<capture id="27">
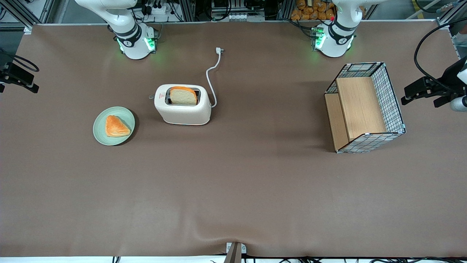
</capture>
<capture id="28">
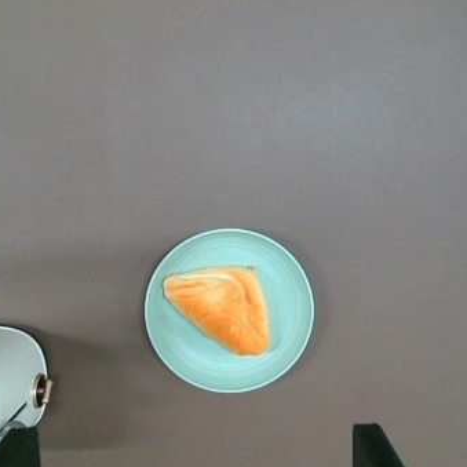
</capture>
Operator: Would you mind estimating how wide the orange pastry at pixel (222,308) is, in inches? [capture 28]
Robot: around 3.7 inches
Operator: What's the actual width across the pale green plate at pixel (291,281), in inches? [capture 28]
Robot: around 8.0 inches
